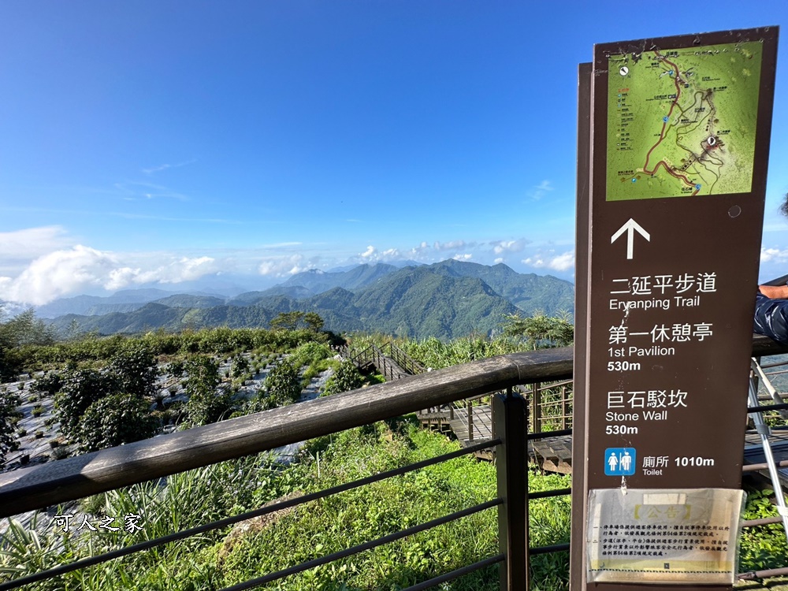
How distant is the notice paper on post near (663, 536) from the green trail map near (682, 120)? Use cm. about 81 cm
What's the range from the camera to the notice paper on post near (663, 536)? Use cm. about 83 cm
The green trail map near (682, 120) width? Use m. about 0.35 m
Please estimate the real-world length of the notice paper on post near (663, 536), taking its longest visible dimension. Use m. about 0.30 m
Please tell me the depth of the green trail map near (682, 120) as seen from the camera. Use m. about 0.78 m
